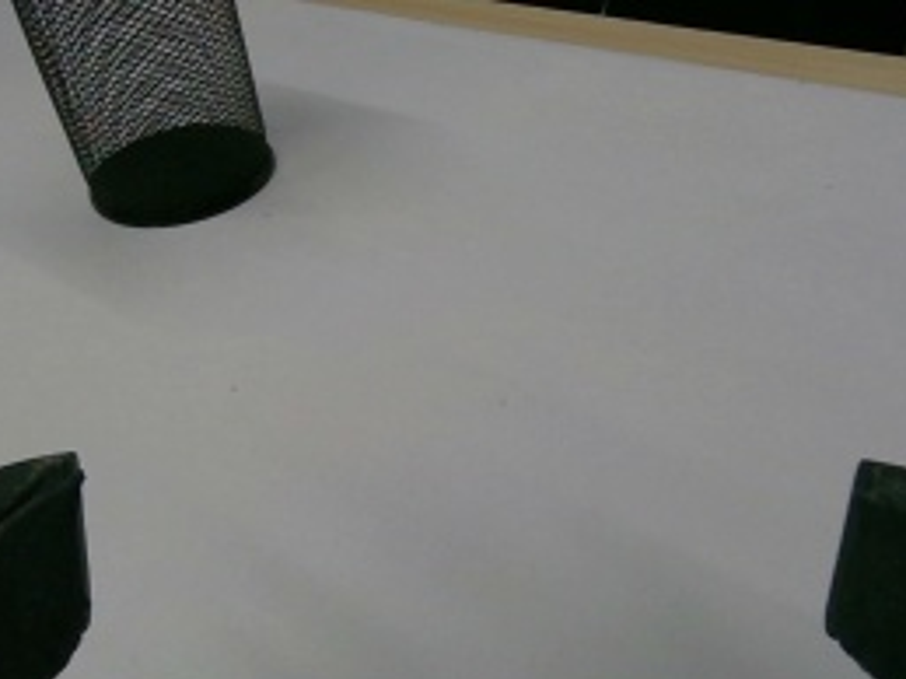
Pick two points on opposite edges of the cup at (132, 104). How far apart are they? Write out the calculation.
True span ≈ 7.6 cm
Opposite edges: (62, 122), (248, 75)
Span in the image = √((248 - 62)² + (122 - 75)²) = 192 px
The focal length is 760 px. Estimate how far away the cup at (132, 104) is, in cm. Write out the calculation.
Depth = focal length · true span / span in the image = 760 · 7.6 / 192 = 30.1 cm
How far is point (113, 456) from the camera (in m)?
0.227
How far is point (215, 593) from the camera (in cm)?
18.9
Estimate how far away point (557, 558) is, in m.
0.182
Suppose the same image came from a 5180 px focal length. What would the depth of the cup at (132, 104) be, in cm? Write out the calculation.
Depth = focal length · true span / span in the image = 5180 · 7.6 / 192 = 205.0 cm
